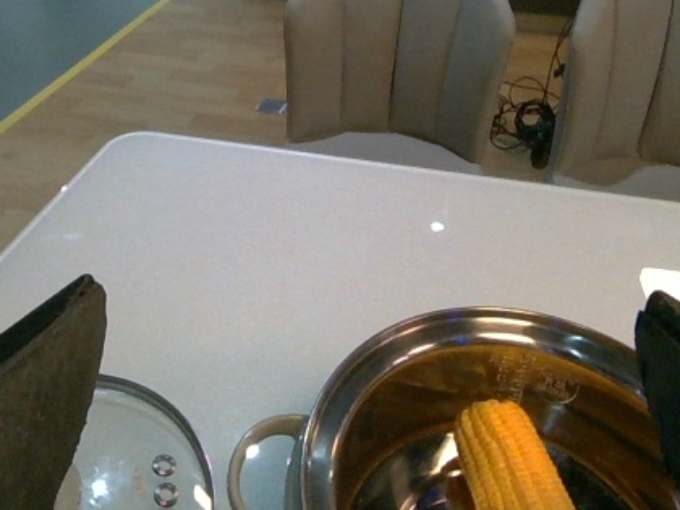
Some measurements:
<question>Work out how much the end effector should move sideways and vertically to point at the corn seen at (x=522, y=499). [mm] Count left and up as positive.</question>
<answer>-107, -260</answer>
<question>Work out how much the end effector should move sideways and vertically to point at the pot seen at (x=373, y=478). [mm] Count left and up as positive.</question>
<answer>-30, -282</answer>
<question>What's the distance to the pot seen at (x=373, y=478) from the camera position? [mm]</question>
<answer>383</answer>
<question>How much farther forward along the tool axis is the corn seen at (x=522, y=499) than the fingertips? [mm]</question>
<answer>134</answer>
